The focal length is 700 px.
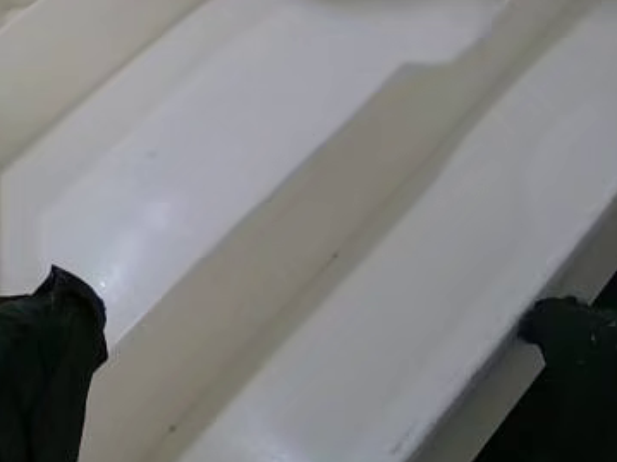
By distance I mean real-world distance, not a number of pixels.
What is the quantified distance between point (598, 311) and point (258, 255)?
0.225 feet

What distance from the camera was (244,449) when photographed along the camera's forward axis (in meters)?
0.136

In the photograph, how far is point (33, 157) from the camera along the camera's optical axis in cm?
20.6

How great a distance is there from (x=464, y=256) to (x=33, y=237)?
0.377ft

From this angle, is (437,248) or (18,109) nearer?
(437,248)

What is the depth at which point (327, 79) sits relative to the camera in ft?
0.630

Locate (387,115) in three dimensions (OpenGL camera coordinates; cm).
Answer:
(1.7, 2.4, -14.8)

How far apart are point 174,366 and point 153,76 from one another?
11.1 centimetres

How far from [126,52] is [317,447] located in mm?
141

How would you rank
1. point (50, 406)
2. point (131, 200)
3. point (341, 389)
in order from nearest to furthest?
point (50, 406), point (341, 389), point (131, 200)

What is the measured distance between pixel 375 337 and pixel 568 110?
0.068 metres

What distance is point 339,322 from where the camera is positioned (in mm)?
147

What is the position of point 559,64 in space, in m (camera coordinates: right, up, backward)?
(0.059, 0.039, -0.167)

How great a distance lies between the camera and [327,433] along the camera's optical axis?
0.135 m

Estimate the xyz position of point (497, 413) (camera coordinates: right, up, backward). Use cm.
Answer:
(2.8, -2.7, -10.5)

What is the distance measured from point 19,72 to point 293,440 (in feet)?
0.442

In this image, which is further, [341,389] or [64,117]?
[64,117]

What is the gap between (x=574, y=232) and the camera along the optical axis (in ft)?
0.353

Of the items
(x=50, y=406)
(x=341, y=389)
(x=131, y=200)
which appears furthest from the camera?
(x=131, y=200)

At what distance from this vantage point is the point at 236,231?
5.24 inches

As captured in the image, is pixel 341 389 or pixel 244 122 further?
pixel 244 122

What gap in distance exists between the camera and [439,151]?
16.4 cm

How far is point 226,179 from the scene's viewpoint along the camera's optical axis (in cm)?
18.2
